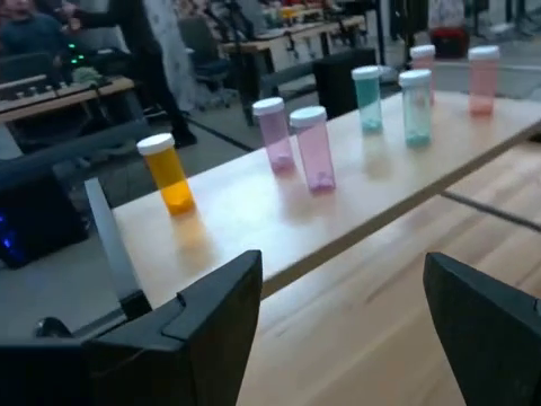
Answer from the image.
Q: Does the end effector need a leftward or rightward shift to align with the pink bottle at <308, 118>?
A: Left, that's it.
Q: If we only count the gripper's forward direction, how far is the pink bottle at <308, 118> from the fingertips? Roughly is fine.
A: The pink bottle at <308, 118>: 16 centimetres.
